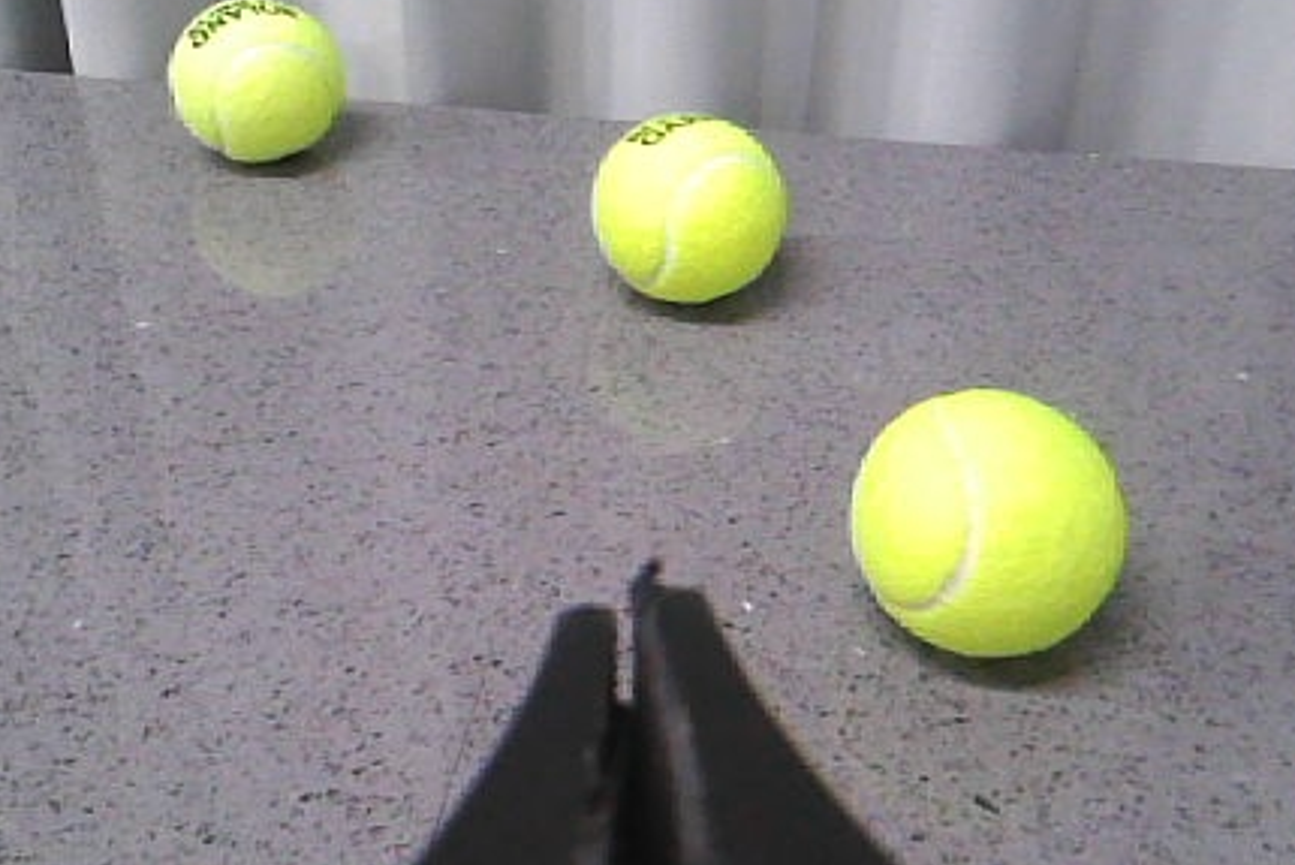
width of the tennis ball seen at [989, 504] in scene = 6.6 cm
